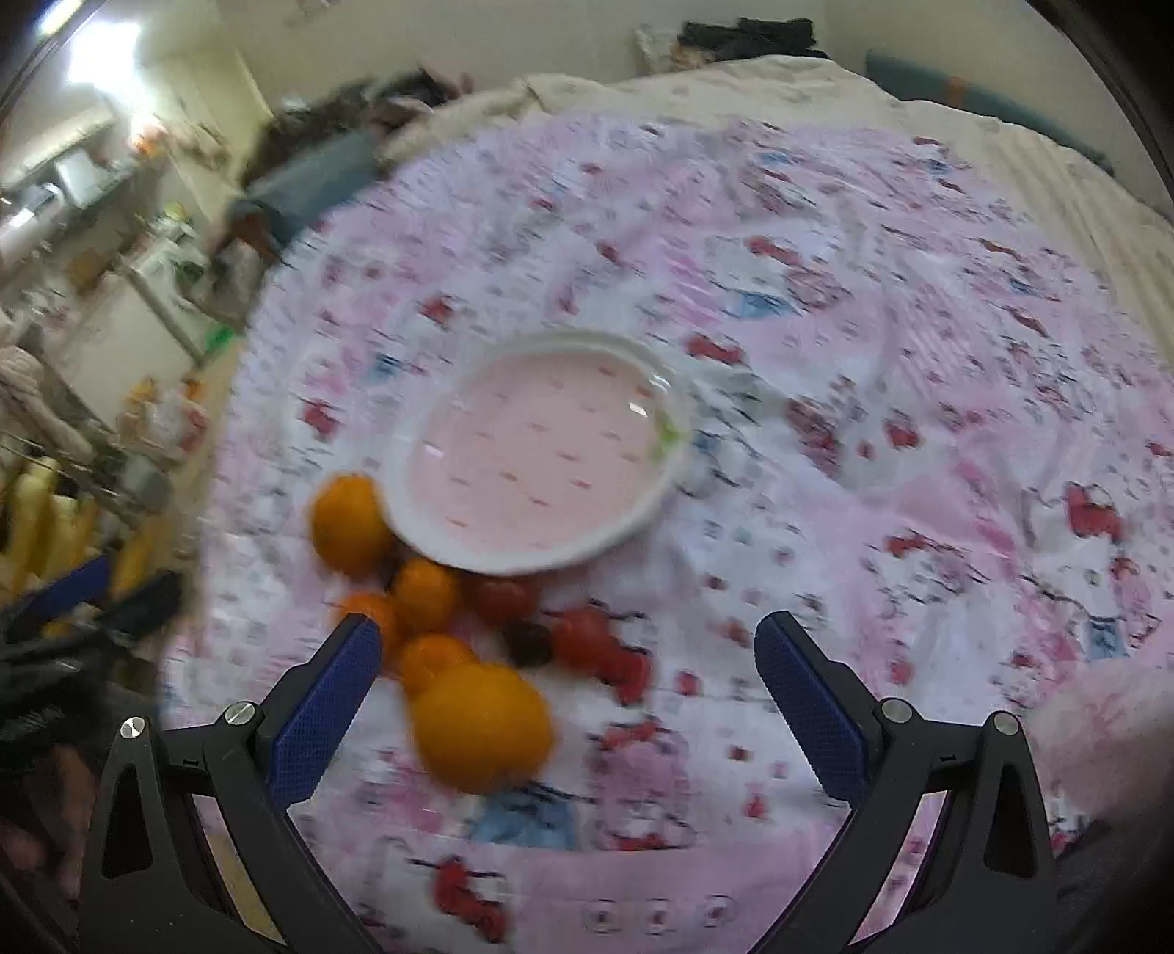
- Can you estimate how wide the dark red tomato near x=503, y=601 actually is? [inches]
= 0.9
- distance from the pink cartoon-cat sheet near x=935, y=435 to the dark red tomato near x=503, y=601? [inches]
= 11.0
